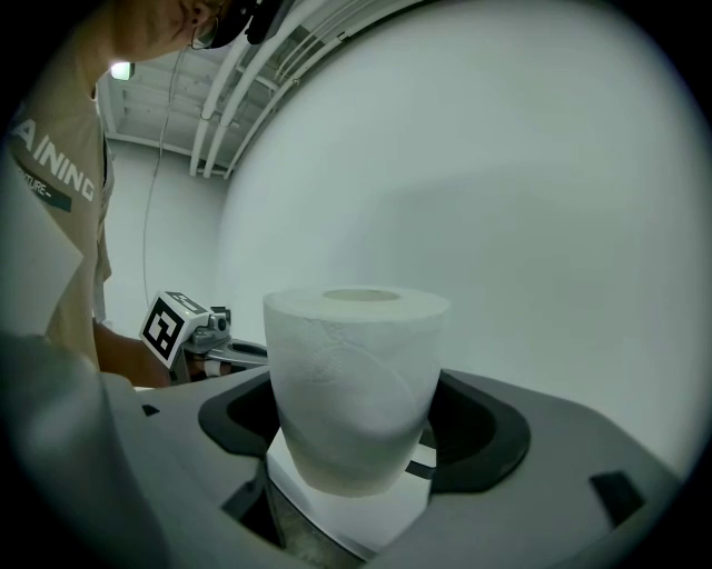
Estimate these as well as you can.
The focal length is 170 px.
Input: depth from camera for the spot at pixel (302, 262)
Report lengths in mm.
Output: 401 millimeters
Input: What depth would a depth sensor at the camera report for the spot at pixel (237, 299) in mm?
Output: 765 millimeters
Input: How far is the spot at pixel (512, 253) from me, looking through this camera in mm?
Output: 157 millimeters
